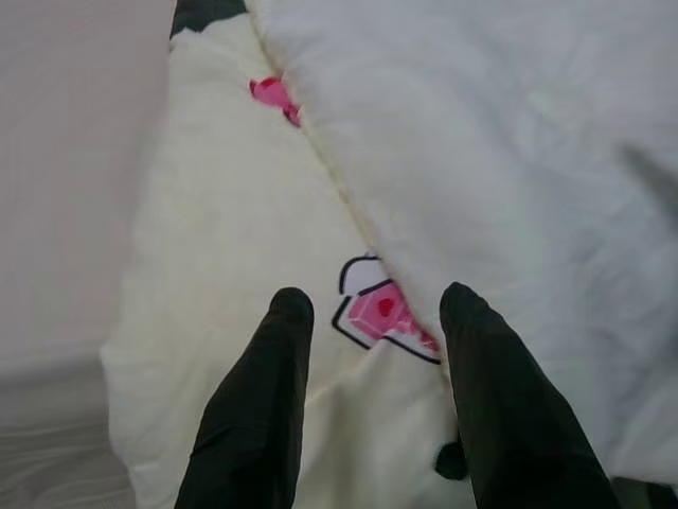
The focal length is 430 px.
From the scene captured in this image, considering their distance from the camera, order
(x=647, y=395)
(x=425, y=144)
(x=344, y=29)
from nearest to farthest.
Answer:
(x=647, y=395) → (x=425, y=144) → (x=344, y=29)

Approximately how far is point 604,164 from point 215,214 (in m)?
0.210

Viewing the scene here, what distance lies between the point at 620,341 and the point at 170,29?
0.520 metres

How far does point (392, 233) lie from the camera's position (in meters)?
0.219

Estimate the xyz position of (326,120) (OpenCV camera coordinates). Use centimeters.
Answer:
(-1.0, -8.3, 26.9)

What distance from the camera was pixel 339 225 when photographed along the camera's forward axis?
22.6 cm

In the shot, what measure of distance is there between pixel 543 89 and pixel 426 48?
0.089 metres

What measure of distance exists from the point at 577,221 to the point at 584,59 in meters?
0.137

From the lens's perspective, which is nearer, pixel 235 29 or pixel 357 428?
pixel 357 428

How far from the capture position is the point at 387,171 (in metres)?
0.238

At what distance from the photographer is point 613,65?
273 mm

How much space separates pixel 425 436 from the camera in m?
0.201

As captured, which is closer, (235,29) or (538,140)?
(538,140)

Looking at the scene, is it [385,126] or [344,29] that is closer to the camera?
[385,126]

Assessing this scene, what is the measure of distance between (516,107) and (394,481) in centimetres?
21.6

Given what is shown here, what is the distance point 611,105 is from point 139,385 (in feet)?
0.978

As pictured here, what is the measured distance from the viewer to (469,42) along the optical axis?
304 mm

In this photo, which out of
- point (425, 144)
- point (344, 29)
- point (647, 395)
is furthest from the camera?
point (344, 29)

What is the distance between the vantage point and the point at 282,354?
7.7 cm

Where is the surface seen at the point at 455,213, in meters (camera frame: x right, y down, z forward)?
(0.057, -0.020, 0.218)

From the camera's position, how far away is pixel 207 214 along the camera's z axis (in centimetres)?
24.1

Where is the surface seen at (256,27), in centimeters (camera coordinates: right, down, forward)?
(-7.1, -18.8, 35.6)

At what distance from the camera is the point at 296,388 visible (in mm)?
75
